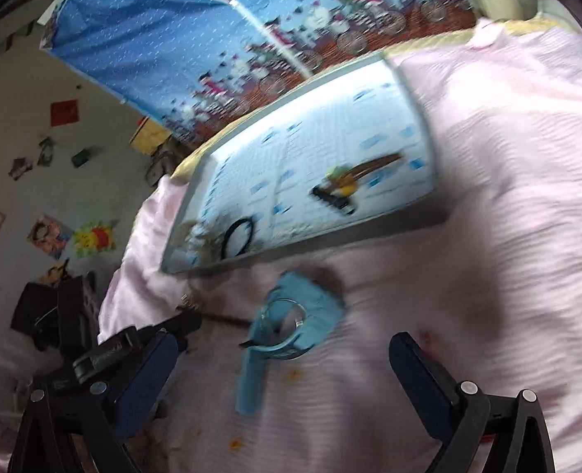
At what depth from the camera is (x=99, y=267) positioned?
1.656 m

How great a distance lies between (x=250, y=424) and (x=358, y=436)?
7.5cm

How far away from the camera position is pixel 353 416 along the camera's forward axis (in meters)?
0.115

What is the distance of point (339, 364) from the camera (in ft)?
0.461

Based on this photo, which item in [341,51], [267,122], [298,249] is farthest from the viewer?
[341,51]

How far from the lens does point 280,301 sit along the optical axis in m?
0.181

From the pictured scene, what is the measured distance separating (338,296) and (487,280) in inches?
3.97

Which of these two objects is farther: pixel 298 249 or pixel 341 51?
pixel 341 51

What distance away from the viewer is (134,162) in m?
2.066

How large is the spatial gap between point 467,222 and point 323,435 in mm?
159

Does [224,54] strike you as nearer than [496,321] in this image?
No

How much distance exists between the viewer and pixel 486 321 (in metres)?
0.100

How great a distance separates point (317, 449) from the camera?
109 millimetres

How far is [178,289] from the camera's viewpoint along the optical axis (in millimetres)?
325

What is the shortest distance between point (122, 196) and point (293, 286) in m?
2.376

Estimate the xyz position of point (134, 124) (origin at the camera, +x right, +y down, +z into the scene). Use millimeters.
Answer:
(-1590, -1214, 2081)

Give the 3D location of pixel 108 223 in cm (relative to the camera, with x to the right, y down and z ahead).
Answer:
(-157.8, -15.5, 178.8)

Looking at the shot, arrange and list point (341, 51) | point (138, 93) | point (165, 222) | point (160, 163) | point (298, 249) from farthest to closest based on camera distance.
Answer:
point (160, 163)
point (138, 93)
point (341, 51)
point (165, 222)
point (298, 249)

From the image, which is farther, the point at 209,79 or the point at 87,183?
the point at 87,183

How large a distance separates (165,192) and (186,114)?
0.864 meters

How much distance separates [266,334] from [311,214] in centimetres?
11.3

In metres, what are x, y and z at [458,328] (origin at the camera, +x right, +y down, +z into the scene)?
(0.091, 0.047, 0.109)

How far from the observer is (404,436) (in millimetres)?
91
